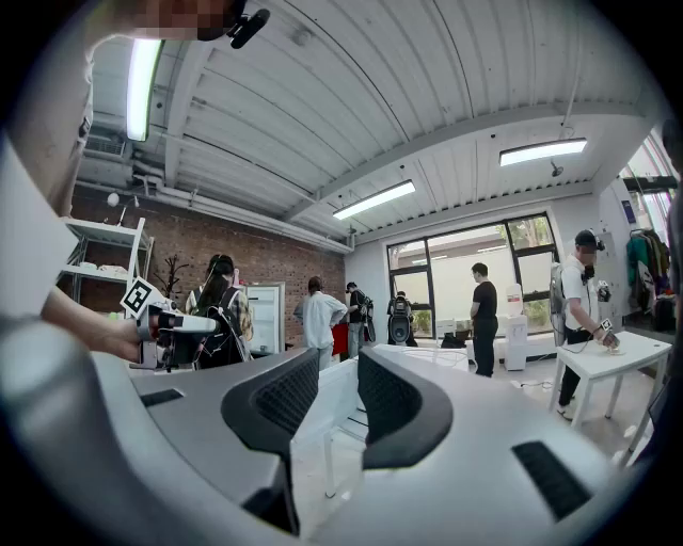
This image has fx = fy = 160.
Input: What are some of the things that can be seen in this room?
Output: People, windows, ceiling lights, shelves, a table
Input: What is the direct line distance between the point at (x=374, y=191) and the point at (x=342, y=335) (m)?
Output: 2.72 meters.
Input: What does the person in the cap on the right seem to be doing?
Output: Handling something on a white table
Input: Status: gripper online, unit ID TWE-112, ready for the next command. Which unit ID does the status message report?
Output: TWE-112
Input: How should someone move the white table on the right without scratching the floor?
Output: Lift it, don't drag it
